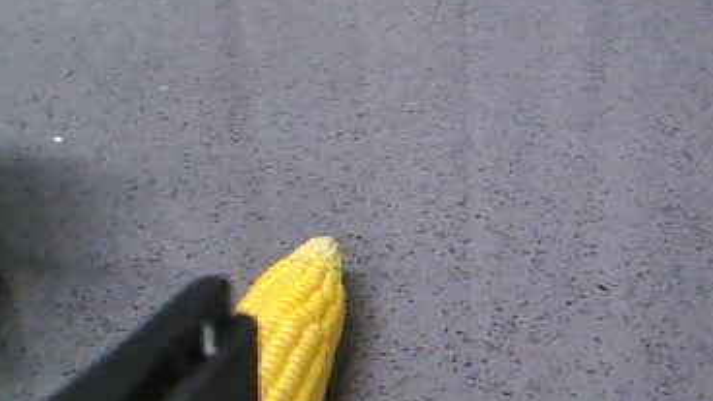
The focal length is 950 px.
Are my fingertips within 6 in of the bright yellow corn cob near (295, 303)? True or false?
false

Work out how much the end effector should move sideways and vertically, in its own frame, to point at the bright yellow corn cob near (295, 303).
2.9 in left, 5.6 in down

